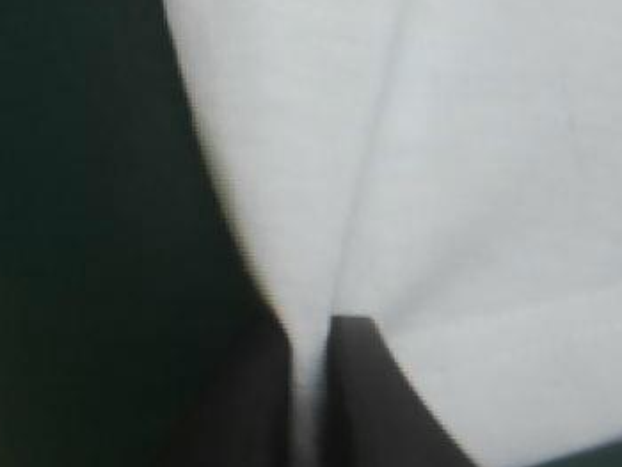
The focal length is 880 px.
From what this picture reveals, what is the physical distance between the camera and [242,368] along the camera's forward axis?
101 millimetres

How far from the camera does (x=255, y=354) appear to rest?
0.343ft

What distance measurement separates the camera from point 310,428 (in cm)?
12.2

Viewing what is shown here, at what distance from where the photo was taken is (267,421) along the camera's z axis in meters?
0.092

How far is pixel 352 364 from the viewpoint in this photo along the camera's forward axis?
10.1 centimetres
